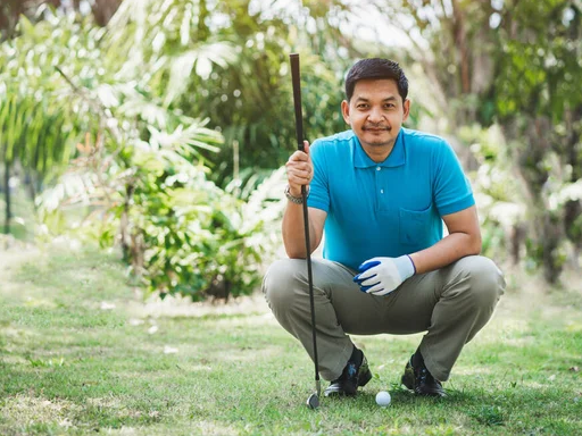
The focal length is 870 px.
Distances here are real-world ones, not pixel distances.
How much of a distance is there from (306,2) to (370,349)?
4.12m

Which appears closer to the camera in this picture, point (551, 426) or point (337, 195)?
point (551, 426)

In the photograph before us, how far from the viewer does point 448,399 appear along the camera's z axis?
3.16 meters

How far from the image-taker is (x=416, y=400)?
3118mm

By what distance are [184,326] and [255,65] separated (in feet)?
9.47

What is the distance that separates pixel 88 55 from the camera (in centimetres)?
720

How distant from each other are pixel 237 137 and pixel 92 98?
131cm

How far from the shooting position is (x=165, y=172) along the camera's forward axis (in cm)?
602

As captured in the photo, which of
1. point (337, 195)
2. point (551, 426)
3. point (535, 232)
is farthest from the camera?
point (535, 232)

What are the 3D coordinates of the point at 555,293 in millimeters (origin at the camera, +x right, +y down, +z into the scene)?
(2272, 650, 7438)

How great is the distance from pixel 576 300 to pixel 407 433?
4.51 metres

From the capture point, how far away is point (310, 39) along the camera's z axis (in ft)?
25.1

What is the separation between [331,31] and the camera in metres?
7.90

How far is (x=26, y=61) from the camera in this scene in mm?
7099

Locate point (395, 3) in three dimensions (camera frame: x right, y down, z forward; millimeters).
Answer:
(1097, -2259, 9136)

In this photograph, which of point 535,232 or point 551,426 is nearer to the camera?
point 551,426

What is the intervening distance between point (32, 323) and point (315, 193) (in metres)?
1.84

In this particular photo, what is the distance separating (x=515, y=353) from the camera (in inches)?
175

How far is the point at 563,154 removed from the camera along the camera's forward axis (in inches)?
341

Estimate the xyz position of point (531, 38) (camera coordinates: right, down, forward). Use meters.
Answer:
(2.35, -1.76, 8.47)

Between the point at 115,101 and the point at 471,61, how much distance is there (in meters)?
4.74

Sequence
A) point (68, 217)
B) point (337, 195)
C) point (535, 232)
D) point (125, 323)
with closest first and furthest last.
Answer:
point (337, 195)
point (125, 323)
point (68, 217)
point (535, 232)
